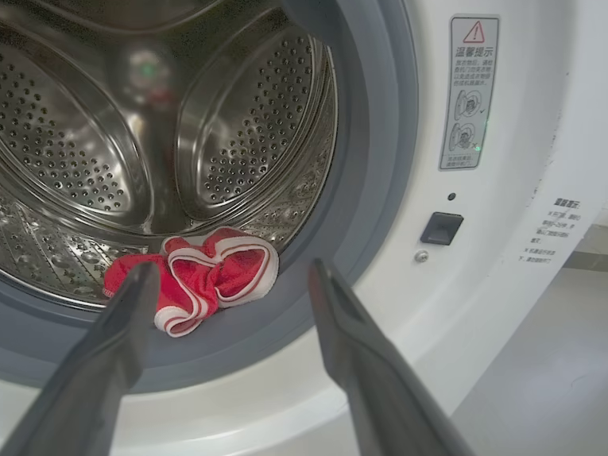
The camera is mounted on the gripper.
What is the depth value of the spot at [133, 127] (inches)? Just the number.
20.6
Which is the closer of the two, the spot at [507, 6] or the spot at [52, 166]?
spot at [507, 6]
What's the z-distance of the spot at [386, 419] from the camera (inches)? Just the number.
2.6
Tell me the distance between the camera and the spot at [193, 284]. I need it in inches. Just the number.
12.5
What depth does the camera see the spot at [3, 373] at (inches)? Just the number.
8.9
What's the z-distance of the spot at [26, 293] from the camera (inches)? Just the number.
11.1
